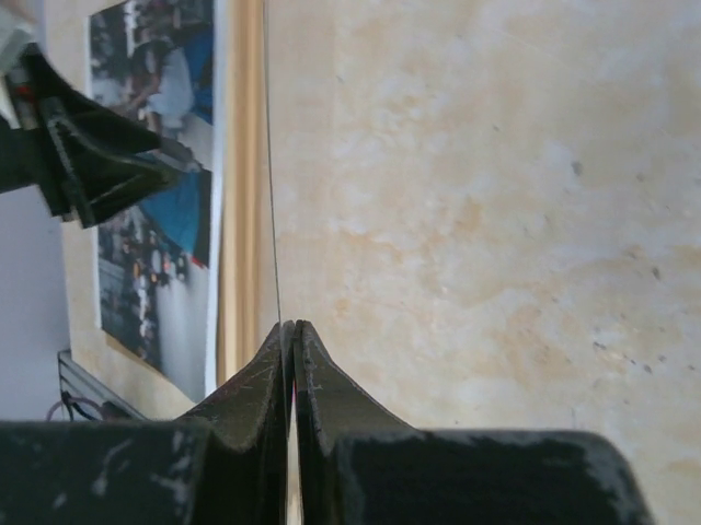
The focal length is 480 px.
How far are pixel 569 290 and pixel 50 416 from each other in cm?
87.4

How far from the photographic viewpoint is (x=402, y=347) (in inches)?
11.86

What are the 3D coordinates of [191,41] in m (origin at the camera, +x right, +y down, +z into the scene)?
(-0.141, -0.196, 0.405)

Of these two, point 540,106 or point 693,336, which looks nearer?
point 693,336

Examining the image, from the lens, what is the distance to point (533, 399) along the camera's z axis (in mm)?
251

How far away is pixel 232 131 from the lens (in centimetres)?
37.5

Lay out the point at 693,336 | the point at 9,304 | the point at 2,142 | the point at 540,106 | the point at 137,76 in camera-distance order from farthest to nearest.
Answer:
the point at 9,304 → the point at 137,76 → the point at 2,142 → the point at 540,106 → the point at 693,336

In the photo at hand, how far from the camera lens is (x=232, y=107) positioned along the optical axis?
14.64 inches

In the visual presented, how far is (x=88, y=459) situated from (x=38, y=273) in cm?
86.7

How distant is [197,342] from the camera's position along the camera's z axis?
45.5 centimetres

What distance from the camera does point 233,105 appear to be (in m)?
0.37

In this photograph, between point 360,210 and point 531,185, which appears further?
point 360,210

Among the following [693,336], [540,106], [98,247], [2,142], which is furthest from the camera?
[98,247]

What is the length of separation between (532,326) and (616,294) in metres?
0.04

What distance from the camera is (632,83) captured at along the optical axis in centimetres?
20.9

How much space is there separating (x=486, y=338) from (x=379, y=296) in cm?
7.3

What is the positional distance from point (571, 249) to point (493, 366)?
0.245 ft

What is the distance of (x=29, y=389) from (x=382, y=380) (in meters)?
0.73

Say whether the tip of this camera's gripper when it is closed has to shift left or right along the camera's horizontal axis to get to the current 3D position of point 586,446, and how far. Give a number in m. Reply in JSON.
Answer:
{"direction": "right", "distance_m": 0.034}

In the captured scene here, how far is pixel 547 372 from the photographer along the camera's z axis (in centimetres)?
24.5

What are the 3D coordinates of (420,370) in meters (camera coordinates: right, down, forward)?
(0.042, 0.066, 0.294)

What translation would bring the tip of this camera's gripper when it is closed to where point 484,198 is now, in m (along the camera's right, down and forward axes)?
(0.087, -0.055, 0.108)

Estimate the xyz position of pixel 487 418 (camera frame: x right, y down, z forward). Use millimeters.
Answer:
(75, 86, 268)

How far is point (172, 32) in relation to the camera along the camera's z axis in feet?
1.39

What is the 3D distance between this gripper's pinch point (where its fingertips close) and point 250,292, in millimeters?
253

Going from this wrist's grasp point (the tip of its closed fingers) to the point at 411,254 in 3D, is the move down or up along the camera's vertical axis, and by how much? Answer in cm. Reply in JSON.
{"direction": "up", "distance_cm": 2.6}

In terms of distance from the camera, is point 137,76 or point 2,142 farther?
point 137,76
